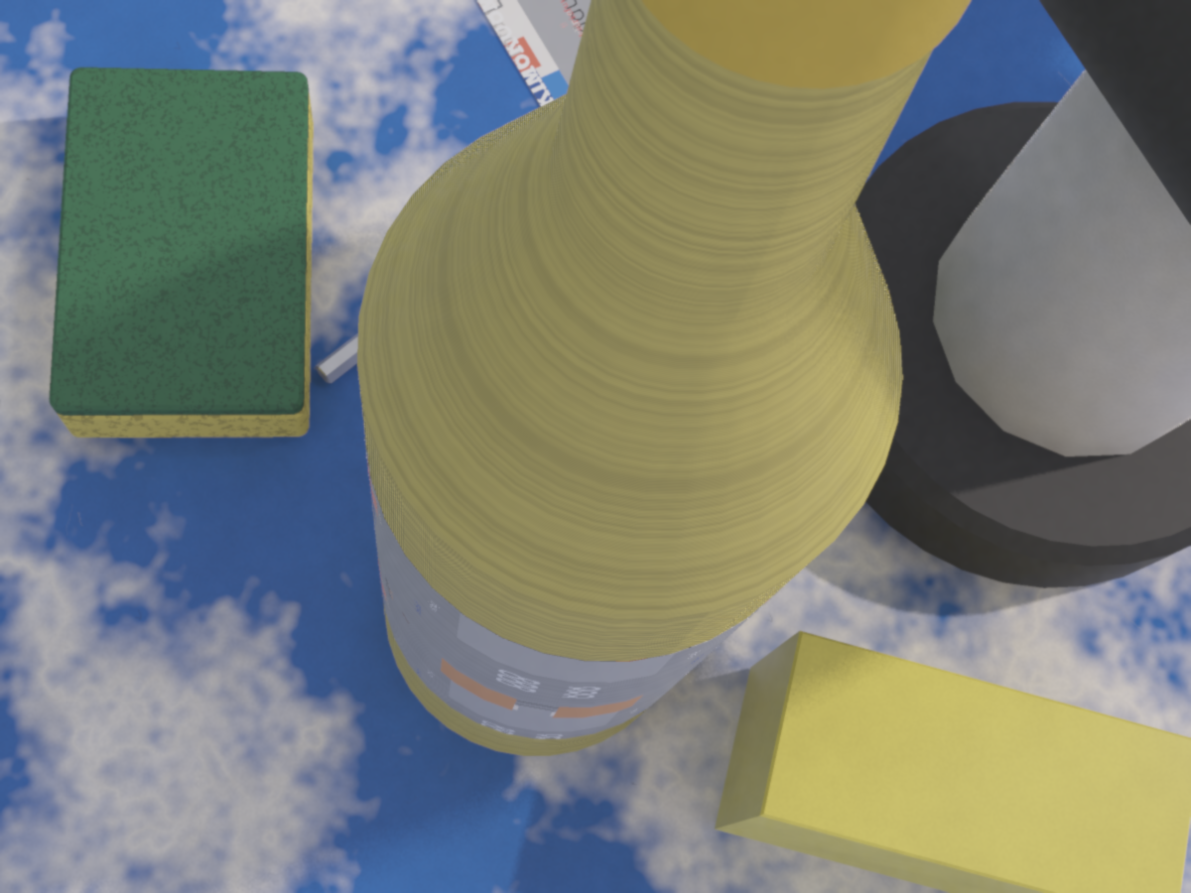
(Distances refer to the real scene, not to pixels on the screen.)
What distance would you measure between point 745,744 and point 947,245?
0.442 feet

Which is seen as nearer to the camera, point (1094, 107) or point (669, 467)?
point (669, 467)

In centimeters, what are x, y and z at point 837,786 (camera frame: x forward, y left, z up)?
(33.4, -5.1, -7.2)

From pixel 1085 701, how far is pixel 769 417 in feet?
0.84

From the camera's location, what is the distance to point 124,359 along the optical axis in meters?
0.38

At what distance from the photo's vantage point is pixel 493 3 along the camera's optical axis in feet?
1.45

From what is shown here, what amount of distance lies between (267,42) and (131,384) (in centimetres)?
11.4

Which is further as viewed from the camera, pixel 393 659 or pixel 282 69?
pixel 282 69

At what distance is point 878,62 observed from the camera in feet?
0.39

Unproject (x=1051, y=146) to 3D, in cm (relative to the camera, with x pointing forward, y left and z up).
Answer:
(32.1, -9.3, 6.1)

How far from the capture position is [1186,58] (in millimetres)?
245

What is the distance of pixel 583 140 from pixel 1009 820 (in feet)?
0.77

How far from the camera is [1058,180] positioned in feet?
1.03

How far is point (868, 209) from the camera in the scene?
0.40 meters

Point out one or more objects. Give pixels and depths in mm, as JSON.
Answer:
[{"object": "sponge", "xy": [185, 254], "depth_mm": 384}]

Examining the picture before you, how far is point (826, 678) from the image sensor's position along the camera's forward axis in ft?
1.12

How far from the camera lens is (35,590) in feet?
1.25

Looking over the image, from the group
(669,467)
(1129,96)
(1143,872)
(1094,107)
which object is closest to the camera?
(669,467)
